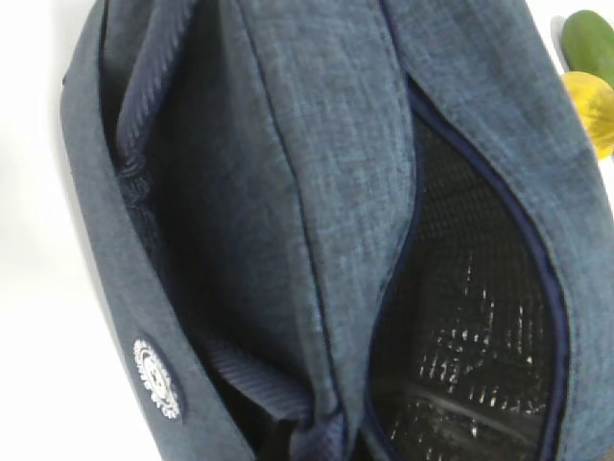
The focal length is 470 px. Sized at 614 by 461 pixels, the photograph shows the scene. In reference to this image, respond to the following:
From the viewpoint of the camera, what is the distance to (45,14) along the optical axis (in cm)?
24.9

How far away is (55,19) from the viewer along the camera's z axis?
250mm

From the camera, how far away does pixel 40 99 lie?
0.244m

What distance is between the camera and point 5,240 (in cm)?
23.6

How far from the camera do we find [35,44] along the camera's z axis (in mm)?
246

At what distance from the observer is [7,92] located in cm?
24.1

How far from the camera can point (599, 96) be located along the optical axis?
28.6 cm

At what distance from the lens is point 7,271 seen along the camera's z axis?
235 mm

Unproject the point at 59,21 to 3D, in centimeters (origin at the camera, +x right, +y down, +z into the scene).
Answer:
(-13.1, -10.2, 25.1)

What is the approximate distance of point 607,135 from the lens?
287mm

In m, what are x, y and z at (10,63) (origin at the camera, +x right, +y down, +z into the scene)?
(-0.151, -0.077, 0.242)
